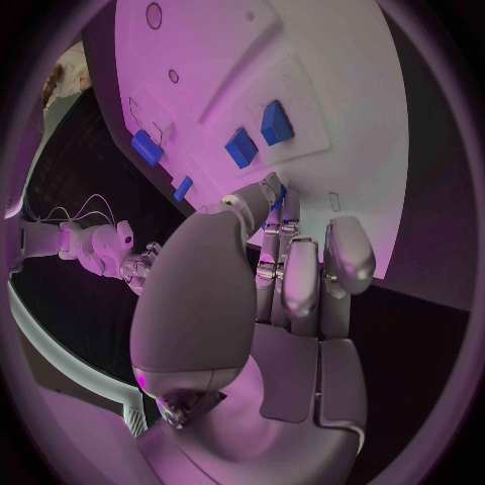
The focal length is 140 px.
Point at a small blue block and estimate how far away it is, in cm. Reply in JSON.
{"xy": [239, 147], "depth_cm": 9.6}
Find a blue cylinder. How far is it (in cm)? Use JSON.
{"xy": [141, 141], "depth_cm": 18.0}
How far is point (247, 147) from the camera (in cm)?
10.0
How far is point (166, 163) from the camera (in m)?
0.247
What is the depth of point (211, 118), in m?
0.111
